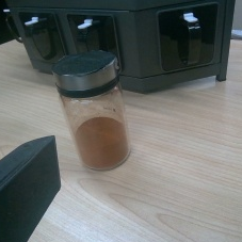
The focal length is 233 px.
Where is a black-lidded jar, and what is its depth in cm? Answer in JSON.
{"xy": [93, 109], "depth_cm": 19.8}
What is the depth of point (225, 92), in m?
0.35
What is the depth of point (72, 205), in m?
0.20
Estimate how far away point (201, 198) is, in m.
0.20
